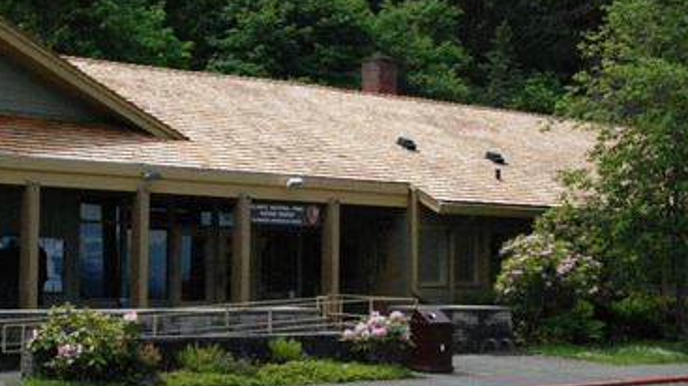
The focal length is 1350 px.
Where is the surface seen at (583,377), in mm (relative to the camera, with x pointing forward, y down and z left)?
(23209, 3165, -4114)

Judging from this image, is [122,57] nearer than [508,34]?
Yes

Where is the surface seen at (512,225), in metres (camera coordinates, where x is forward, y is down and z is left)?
(33.76, 0.82, -4.22)

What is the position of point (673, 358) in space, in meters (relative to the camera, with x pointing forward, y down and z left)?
(27.22, 3.34, -6.64)

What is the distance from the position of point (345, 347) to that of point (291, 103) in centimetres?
1246

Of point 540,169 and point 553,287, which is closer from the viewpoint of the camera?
point 553,287

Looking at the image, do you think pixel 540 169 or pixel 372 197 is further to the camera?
pixel 540 169

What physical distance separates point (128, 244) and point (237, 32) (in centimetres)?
2801

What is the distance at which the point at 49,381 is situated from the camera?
1861cm

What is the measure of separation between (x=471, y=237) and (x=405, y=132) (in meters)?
3.88

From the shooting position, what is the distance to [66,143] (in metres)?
25.0

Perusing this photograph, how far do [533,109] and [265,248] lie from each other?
126 feet

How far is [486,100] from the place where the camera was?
66.2 meters

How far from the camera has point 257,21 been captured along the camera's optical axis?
54610mm

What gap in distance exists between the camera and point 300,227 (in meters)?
29.4

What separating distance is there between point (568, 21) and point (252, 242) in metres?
48.6

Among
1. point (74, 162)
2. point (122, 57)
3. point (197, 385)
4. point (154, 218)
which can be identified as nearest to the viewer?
point (197, 385)

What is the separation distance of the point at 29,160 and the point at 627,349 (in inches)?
509

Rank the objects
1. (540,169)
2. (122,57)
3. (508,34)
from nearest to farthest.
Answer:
1. (540,169)
2. (122,57)
3. (508,34)

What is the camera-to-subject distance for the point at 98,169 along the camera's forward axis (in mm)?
24271

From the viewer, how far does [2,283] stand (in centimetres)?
2547

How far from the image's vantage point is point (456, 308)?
86.7ft

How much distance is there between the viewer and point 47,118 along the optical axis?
2655cm
